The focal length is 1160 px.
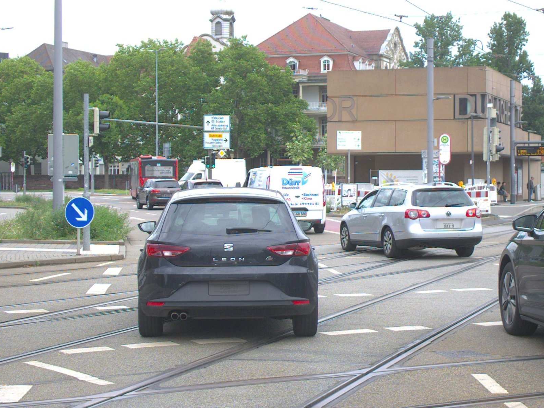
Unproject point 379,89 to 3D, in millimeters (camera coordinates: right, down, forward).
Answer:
(6073, -6394, 65408)

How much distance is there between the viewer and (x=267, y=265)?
10.3 m

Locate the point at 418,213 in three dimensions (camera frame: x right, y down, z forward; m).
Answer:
(2.79, 0.18, 22.16)

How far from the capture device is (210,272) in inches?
401

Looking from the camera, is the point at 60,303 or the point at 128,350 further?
the point at 60,303

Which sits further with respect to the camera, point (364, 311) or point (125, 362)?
point (364, 311)

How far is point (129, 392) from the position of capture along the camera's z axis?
8447 millimetres

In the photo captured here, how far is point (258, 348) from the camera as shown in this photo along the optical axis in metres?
10.7

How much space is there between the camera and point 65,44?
107 feet

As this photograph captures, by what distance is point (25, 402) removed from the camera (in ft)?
26.5

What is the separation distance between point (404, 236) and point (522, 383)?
13940 millimetres

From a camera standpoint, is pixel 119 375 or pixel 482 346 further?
pixel 482 346

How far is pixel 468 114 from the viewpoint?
63670 mm

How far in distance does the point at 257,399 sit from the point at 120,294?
7466 millimetres

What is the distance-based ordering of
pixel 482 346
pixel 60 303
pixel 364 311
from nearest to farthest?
pixel 482 346 → pixel 364 311 → pixel 60 303

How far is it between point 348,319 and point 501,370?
366 cm

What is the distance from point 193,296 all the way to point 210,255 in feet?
1.27

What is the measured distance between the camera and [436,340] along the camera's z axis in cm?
1103

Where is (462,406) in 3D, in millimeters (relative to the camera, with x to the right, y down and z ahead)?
(1283, 1357, 7847)

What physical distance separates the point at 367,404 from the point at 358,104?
58.5 metres

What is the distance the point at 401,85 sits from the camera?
6488 centimetres

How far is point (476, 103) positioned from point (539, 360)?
5496 centimetres

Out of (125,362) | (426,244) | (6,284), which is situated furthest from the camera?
(426,244)
